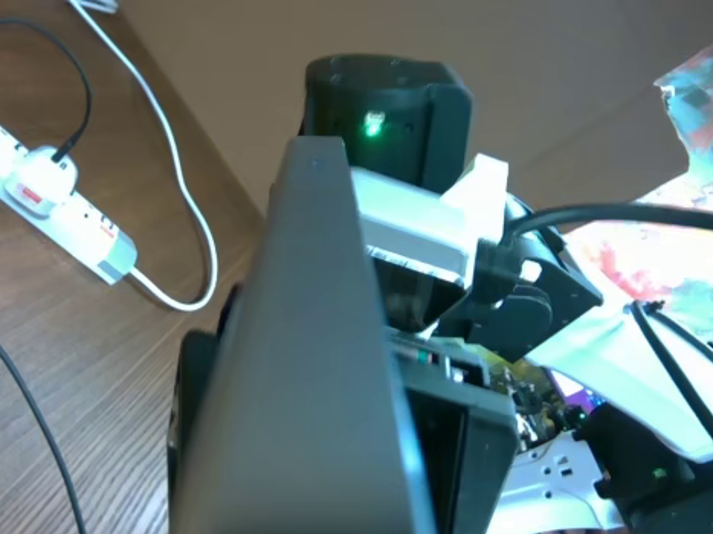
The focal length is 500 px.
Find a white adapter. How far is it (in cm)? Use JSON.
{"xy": [31, 182], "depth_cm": 45.2}
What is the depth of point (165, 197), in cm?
70.7
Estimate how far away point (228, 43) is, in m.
0.84
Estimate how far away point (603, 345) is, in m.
0.26
